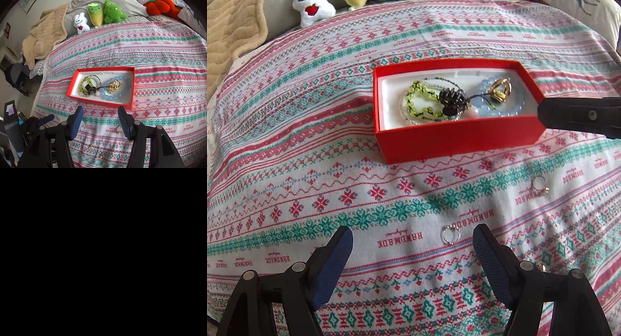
Q: Range to the red box at (455,141)?
a. 17.0 centimetres b. 8.6 centimetres c. 2.2 centimetres d. 4.3 centimetres
A: a
Q: which of the point at (471,180) and the point at (376,117) does the camera see from farther away
a. the point at (376,117) b. the point at (471,180)
A: b
Q: Which of the point at (262,106) and the black hair clip at (451,102) is at the greater distance from the camera?
a. the point at (262,106) b. the black hair clip at (451,102)
A: a
Q: What's the depth to the point at (491,23)?
a. 41.7 centimetres b. 29.0 centimetres c. 20.1 centimetres d. 14.0 centimetres
A: b
Q: How far is the red box at (455,141) to the black hair clip at (451,102)?
a. 5.3 centimetres b. 3.7 centimetres
A: b
Q: Tell me the distance from the viewpoint to the point at (329,284).
a. 1.7 centimetres b. 7.2 centimetres c. 3.5 centimetres
A: b
Q: What depth does the camera see the point at (278,217) at?
a. 15.8 centimetres b. 10.9 centimetres
A: a
Q: Tell me the distance between the camera and the point at (454,223).
a. 16.8 centimetres b. 30.4 centimetres
A: a
